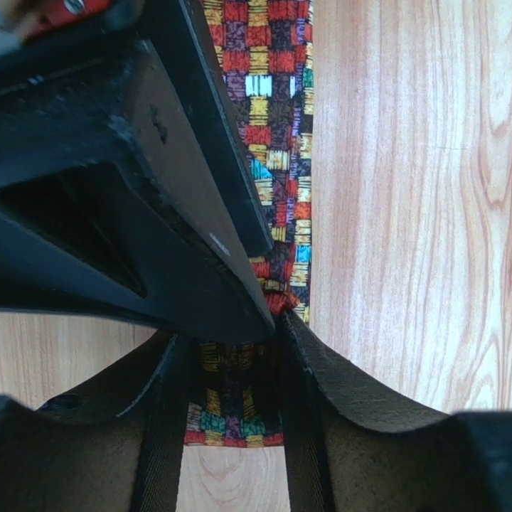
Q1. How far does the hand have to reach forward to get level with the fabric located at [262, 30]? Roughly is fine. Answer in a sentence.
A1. Along where the gripper points, the separation between its tips and the fabric located at [262, 30] is 6 centimeters.

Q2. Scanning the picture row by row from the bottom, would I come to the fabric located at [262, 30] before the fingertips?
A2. No.

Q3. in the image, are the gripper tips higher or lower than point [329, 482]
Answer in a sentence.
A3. In the image, the gripper tips appear higher than point [329, 482].

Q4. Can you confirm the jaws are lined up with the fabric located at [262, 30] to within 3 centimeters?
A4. No

